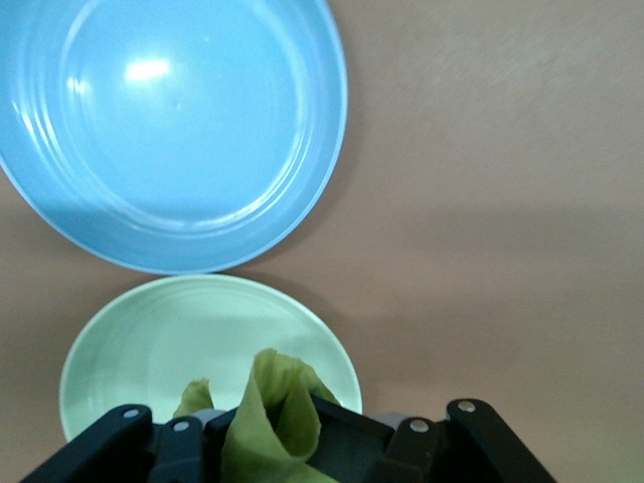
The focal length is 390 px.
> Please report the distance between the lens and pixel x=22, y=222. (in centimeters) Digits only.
25
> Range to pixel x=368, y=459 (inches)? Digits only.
4
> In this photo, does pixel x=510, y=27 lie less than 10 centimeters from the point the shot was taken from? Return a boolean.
False
